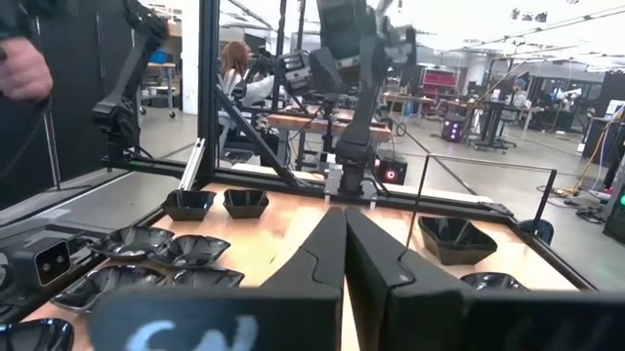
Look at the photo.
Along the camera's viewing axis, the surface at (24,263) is 0.3 m out.
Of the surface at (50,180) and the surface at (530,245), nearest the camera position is the surface at (530,245).
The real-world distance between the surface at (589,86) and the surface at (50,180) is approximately 5.5 m.
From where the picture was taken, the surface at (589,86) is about 3.7 m away.
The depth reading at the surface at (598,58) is 3.7 m.
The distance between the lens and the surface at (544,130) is 3.9 m.
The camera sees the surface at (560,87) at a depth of 3.8 m.
